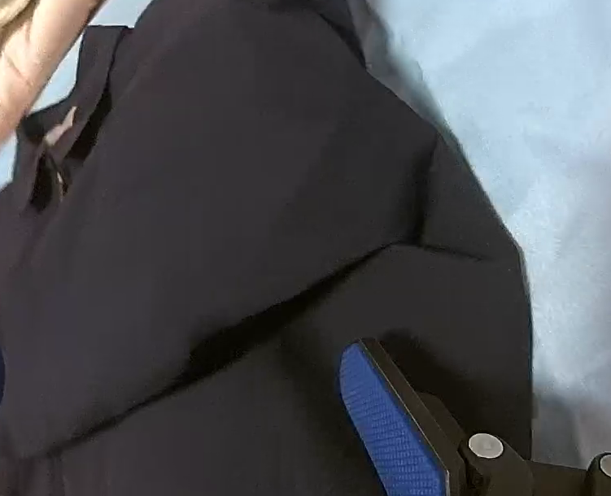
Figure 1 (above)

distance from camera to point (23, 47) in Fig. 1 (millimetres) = 436
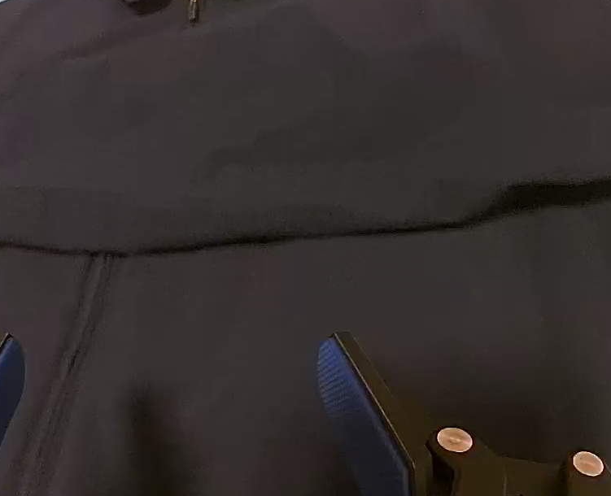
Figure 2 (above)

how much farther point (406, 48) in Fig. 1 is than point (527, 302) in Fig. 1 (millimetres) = 53
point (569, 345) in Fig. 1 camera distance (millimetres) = 106
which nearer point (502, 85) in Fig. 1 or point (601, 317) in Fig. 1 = point (601, 317) in Fig. 1
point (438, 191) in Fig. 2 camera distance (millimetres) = 181
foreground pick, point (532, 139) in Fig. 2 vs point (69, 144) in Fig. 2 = point (532, 139) in Fig. 2
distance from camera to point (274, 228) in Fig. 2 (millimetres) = 185
